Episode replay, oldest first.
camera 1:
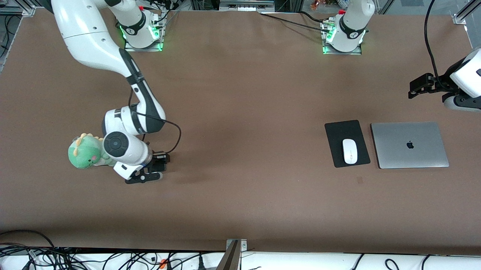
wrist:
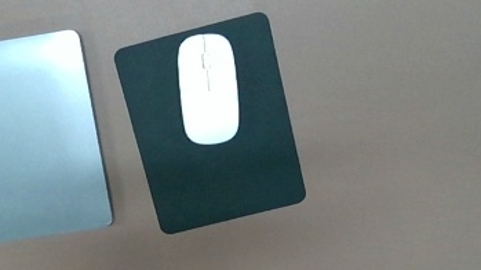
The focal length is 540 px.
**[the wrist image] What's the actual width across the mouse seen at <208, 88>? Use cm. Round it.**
About 6 centimeters

